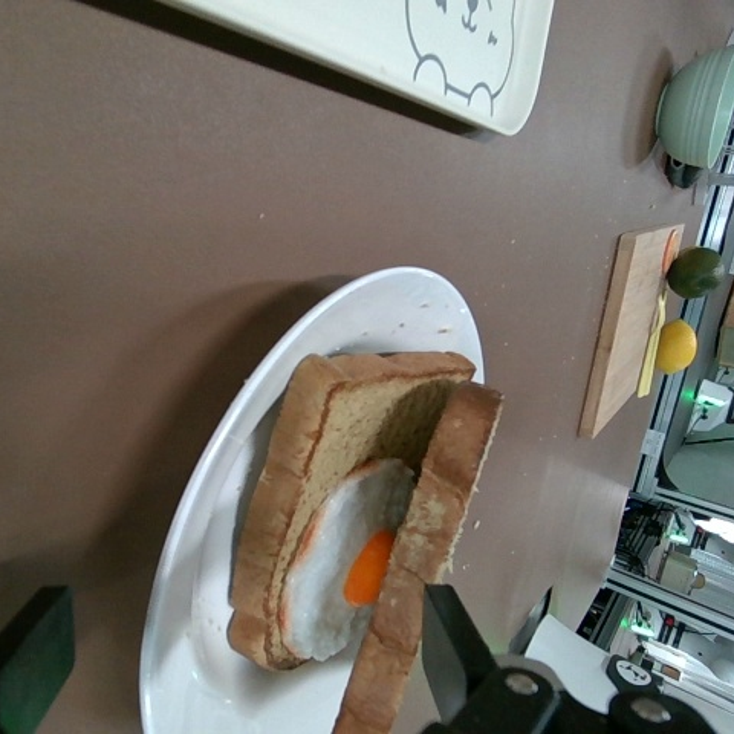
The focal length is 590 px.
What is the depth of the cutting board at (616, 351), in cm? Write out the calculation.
True size ≈ 25.9 cm
Opposite edges: (591, 436), (653, 228)
Size in the image = √((653 - 591)² + (436 - 228)²) = 217 px
Distance = focal length × true size / size in the image = 590 × 25.9 / 217 = 70.4 cm
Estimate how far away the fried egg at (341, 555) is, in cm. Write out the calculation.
True size ≈ 8.4 cm
Opposite edges: (308, 657), (374, 460)
Size in the image = √((374 - 308)² + (657 - 460)²) = 208 px
Distance = focal length × true size / size in the image = 590 × 8.4 / 208 = 23.8 cm
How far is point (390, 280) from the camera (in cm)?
21.3
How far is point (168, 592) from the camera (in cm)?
15.8
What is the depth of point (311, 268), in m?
0.23
